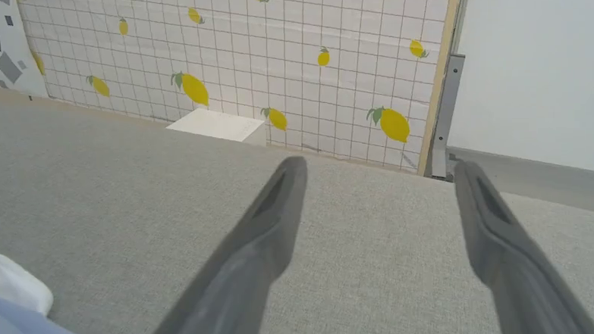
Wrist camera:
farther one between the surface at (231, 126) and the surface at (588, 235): surface at (231, 126)
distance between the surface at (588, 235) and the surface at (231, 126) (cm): 89.0
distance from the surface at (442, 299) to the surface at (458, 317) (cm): 1.9
